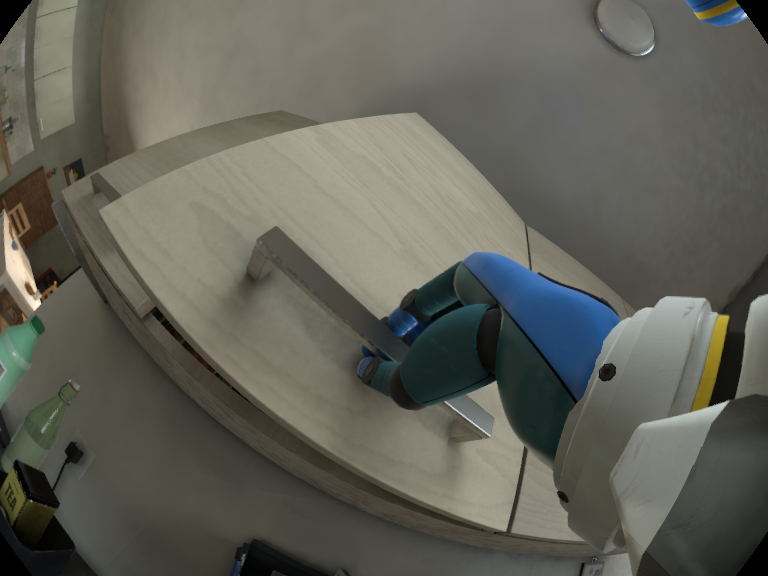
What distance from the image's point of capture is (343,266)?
0.209 metres

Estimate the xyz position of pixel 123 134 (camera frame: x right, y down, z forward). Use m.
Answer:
(-3.468, -2.043, 2.031)

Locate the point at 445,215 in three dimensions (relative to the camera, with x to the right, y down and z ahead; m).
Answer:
(0.085, -0.100, 0.364)

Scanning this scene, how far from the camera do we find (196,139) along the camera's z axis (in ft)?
1.474

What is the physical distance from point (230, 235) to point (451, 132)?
1.203 meters

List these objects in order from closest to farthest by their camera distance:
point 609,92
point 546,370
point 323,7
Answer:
point 546,370, point 609,92, point 323,7

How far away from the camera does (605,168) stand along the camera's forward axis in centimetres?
85.2

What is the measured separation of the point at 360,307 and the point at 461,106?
1209 mm

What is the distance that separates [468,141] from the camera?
107.1cm

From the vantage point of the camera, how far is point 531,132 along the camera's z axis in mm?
927

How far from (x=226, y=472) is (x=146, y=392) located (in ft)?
0.795

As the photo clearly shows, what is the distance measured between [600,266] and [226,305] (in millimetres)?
1560

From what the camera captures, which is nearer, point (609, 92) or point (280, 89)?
point (609, 92)

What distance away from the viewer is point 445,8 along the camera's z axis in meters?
0.708

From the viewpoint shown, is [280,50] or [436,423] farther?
[280,50]

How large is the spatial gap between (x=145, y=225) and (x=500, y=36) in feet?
4.327

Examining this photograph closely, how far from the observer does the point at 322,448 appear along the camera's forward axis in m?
0.134

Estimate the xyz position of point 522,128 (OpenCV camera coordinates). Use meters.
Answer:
(0.595, -0.685, 0.934)

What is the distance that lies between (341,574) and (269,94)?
1.989 metres

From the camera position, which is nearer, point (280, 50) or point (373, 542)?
point (373, 542)

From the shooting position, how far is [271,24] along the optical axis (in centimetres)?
94.5

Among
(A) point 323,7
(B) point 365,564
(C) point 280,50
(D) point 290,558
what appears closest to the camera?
(D) point 290,558

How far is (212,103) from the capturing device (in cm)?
139.8
